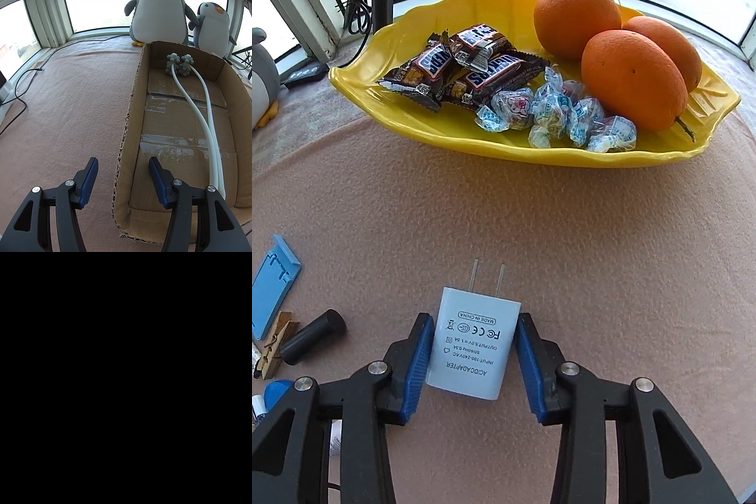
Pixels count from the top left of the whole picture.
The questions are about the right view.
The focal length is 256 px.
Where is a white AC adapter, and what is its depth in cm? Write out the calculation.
Location: (472, 343)
Endpoints: (437, 319), (513, 336)
Size in pixels = sqrt((513 - 437)^2 + (336 - 319)^2) = 78 px
Physical size: about 3.4 cm
Depth = focal length * physical size / size in pixels = 256 * 3.4 / 78 = 11.2 cm
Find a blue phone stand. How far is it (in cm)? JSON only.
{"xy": [272, 293], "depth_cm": 13.9}
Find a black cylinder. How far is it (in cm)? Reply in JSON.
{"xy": [312, 337], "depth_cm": 12.0}
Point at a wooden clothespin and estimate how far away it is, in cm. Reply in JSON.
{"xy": [276, 345], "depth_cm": 12.4}
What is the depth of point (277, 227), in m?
0.155
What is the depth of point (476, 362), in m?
0.103
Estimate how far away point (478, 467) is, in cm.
10.9
